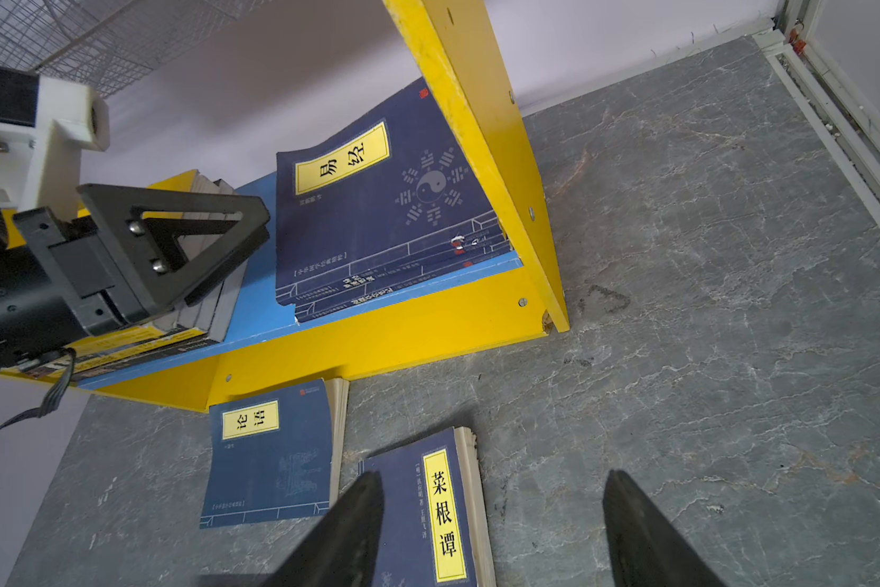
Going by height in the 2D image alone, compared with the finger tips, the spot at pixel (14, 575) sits lower.
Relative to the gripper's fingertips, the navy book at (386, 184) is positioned 75 mm to the left, 39 mm up and 192 mm forward.
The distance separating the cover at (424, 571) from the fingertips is 281 mm.
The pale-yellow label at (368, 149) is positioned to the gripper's left.
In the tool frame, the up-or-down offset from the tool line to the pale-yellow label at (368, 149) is 58 mm up.
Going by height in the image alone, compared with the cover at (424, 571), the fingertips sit higher.
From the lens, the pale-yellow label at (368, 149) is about 263 mm away.
